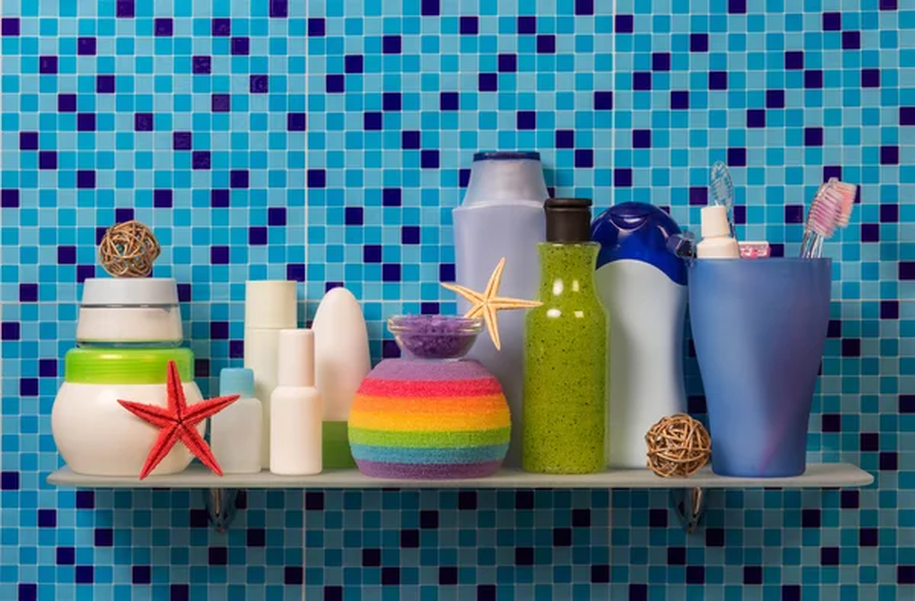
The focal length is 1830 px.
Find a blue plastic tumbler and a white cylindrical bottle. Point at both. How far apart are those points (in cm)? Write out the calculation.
Blue plastic tumbler: at (760, 357), depth ≈ 104.7 cm
White cylindrical bottle: at (266, 340), depth ≈ 108.5 cm
Gap across the image ≈ 28.7 cm
Depth gap = 108.5 - 104.7 = 3.8 cm
Straight-line distance = √(gap across the image² + depth gap²) = √(28.7² + 3.8²) = 29.0 cm
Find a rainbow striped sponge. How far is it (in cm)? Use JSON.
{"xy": [429, 421], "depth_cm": 102.2}
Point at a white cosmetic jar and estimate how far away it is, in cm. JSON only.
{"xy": [105, 417], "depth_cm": 104.1}
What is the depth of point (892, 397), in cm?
113.8
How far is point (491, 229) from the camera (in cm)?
108.9
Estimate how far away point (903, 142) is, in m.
1.138
